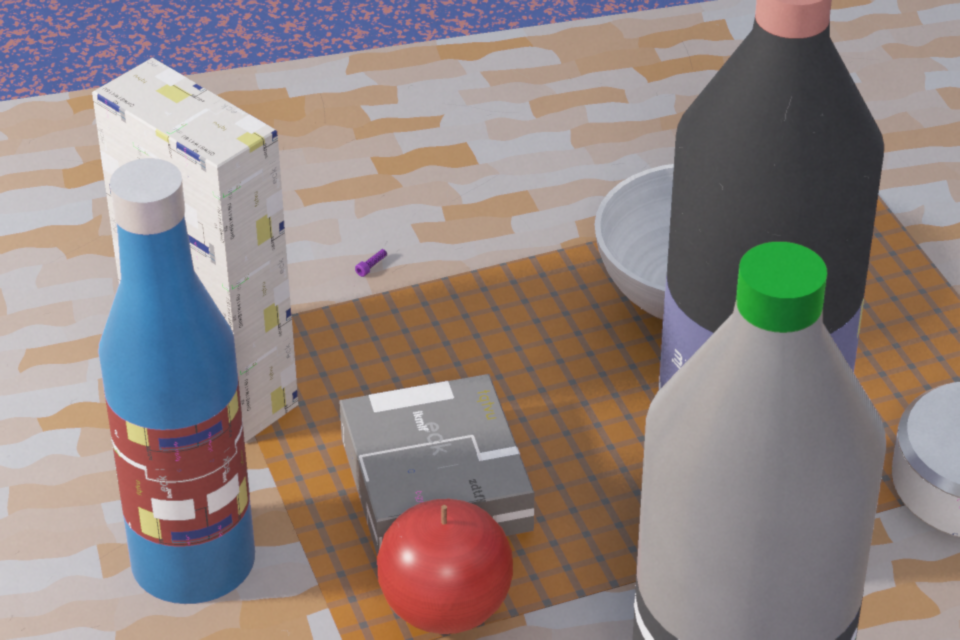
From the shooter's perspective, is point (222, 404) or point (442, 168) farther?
point (442, 168)

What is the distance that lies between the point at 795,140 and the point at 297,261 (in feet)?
1.359

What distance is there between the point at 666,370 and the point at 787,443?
0.802 ft

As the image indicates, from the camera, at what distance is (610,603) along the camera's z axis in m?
1.102

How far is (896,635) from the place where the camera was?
1.087m

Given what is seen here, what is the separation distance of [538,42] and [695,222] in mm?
485

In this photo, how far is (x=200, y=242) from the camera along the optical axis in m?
1.109

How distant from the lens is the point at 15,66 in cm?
277.0

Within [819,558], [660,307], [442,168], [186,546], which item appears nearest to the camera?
[819,558]

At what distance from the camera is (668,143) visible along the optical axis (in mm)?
1370

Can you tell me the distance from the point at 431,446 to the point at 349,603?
0.090 metres

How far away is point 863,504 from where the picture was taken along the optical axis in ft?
2.755

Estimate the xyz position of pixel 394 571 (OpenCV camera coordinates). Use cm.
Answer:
(-3.9, 11.4, 105.9)

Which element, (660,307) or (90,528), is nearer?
(90,528)

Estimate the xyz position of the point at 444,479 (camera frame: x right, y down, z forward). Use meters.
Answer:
(-0.017, 0.077, 1.123)

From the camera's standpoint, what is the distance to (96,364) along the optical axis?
1.228 meters

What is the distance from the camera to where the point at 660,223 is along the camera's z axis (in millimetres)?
1286
